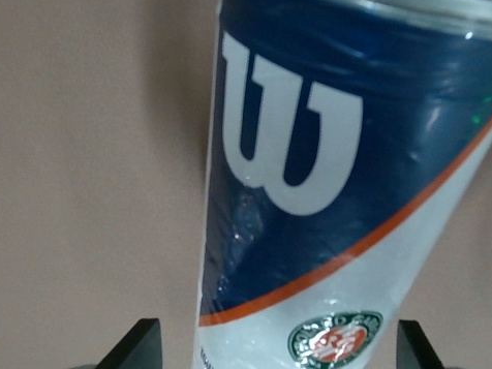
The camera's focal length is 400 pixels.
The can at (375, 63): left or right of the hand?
right
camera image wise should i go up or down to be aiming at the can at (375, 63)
up
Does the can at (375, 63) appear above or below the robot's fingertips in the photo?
above
